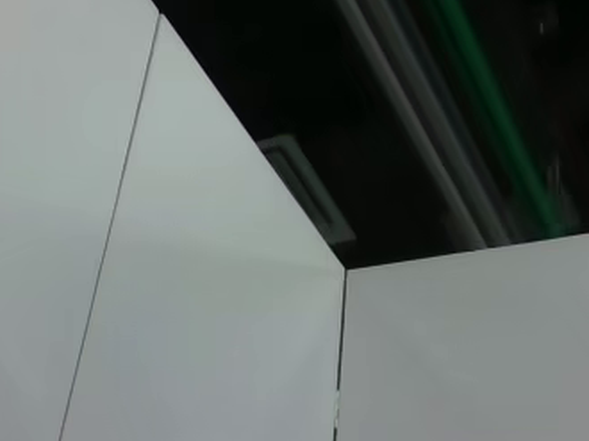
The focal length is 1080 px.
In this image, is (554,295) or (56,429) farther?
(554,295)

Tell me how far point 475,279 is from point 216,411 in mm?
397

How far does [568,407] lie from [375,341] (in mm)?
223

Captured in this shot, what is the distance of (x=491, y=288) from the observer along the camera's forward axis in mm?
1193

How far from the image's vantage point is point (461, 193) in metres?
3.671

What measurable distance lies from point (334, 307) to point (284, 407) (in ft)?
0.682

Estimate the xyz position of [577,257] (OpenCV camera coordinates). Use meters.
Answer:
(0.296, 0.040, 1.178)

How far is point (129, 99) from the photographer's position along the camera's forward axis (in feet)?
3.029

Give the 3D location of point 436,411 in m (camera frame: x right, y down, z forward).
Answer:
(0.143, 0.194, 1.111)

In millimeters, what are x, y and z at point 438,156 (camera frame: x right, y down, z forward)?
(452, -203, 3505)

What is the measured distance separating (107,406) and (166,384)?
3.57 inches

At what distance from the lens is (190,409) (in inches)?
35.07

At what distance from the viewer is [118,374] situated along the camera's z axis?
0.804 metres

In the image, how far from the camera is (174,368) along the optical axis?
2.899 ft

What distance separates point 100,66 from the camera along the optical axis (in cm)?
89.0

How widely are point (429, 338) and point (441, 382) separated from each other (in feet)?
0.202

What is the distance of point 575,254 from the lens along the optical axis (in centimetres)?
118.2

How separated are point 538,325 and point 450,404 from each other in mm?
123

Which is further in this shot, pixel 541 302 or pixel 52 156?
pixel 541 302

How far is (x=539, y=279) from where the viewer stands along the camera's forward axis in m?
1.178
